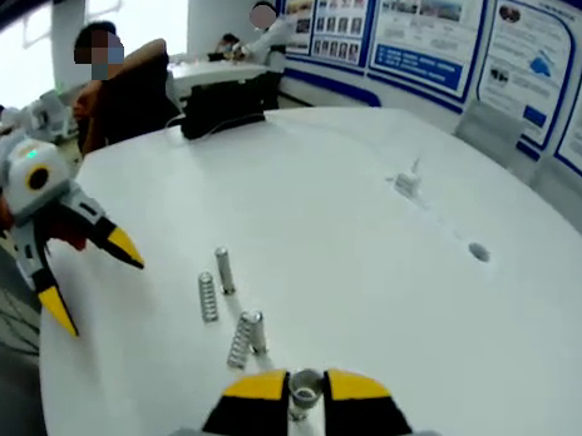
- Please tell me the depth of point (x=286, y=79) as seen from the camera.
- 407.4 cm
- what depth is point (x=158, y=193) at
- 39.7 cm
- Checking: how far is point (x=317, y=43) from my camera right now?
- 306.9 cm
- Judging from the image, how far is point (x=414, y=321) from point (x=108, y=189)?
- 53.0 cm
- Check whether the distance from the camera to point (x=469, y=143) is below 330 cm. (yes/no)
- yes
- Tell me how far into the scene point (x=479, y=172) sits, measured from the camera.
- 59.4 cm
